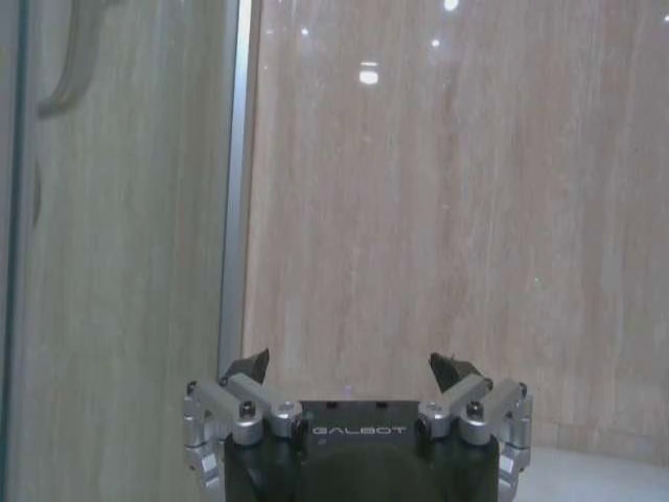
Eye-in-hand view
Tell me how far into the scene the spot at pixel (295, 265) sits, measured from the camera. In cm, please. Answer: roughly 56.0 cm
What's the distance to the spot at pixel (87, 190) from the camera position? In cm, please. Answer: roughly 57.2 cm
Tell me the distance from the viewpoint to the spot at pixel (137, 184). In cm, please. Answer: roughly 55.7 cm
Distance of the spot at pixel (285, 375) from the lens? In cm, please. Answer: roughly 56.0 cm
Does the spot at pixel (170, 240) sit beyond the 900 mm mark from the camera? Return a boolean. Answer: false
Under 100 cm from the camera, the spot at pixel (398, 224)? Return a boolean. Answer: true
